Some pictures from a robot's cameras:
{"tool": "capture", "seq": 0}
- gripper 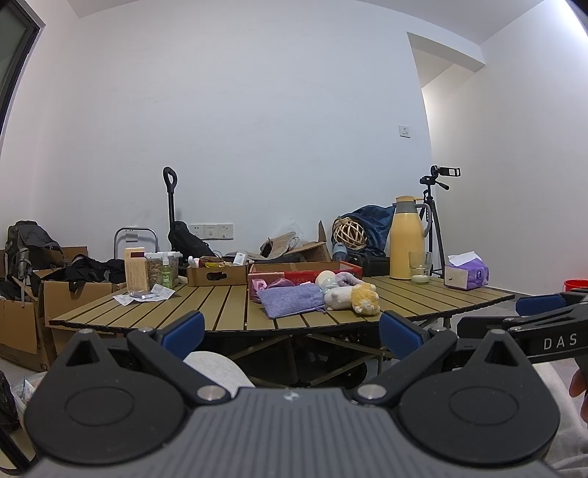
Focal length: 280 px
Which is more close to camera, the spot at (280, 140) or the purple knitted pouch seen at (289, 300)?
purple knitted pouch seen at (289, 300)
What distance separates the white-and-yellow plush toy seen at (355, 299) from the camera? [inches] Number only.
22.2
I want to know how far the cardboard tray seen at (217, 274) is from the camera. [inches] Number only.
37.4
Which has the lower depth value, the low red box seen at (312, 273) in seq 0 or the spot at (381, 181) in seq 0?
low red box seen at (312, 273) in seq 0
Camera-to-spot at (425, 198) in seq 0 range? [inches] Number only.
57.3
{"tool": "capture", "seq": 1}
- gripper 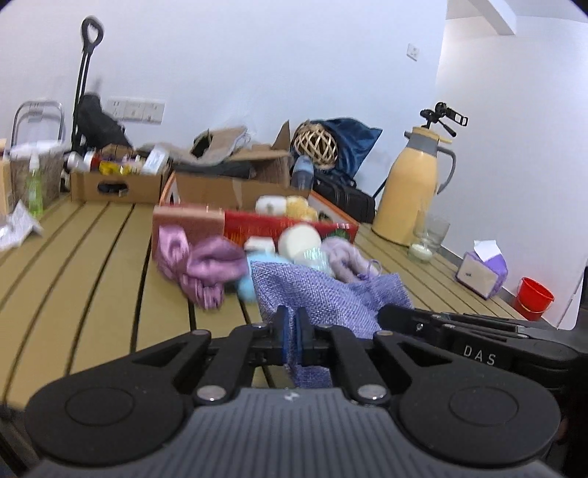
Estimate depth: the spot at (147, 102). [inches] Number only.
35.1
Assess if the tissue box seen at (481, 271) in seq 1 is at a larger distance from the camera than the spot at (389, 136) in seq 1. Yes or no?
no
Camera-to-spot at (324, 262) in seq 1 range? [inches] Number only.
13.9
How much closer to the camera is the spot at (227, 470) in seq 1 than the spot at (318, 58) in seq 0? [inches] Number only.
62.3
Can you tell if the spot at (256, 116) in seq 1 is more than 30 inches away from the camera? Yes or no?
yes
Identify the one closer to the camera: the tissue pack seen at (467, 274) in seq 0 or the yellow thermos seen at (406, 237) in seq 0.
tissue pack
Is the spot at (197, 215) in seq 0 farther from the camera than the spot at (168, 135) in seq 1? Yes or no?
yes
